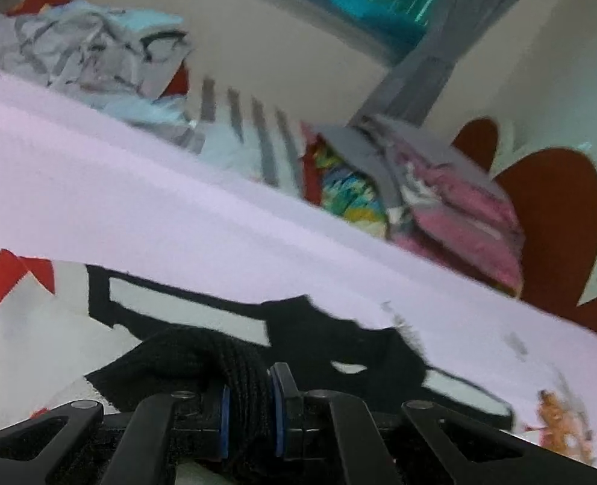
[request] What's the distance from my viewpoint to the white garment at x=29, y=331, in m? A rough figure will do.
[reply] 0.19 m.
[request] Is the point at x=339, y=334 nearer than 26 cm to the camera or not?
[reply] No.
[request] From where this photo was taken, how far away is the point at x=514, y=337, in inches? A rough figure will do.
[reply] 21 in.
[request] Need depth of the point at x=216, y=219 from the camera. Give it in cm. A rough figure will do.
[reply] 38 cm.
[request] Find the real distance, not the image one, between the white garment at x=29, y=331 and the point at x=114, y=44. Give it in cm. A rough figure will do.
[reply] 112 cm.
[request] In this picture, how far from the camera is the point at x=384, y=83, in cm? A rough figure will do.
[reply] 182 cm.
